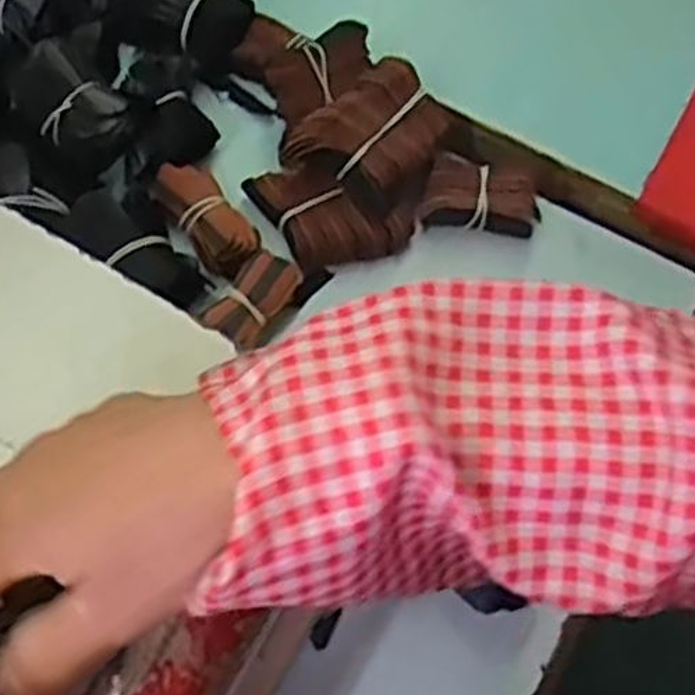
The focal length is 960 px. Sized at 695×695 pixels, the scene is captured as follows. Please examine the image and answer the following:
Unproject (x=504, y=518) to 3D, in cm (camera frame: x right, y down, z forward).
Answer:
(4.7, 5.1, 30.7)

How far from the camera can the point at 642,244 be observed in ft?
2.019

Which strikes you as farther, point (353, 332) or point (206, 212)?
point (206, 212)

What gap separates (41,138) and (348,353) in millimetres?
327

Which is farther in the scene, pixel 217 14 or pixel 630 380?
pixel 217 14

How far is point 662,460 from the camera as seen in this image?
0.969 feet

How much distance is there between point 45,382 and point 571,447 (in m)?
0.226

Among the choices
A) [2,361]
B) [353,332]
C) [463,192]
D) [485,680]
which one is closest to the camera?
[353,332]

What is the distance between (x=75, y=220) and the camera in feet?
1.788

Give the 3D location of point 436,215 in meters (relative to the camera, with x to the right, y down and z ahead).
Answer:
(0.055, -0.083, 0.603)

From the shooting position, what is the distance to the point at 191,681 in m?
0.388

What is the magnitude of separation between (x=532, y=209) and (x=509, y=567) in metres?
0.343

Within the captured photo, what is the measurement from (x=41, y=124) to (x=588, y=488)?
382mm

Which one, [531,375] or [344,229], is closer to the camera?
[531,375]

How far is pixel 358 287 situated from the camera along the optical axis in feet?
1.932

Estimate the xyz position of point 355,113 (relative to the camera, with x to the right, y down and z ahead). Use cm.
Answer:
(0.5, -13.7, 55.6)

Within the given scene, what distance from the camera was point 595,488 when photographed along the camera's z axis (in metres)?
0.301

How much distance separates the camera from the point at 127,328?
41.9 cm

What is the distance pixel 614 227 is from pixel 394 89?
0.163 meters

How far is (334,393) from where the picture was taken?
286mm

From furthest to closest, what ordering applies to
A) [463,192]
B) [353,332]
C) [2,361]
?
[463,192], [2,361], [353,332]

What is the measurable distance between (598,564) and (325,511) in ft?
0.289

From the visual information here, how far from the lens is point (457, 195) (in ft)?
1.906
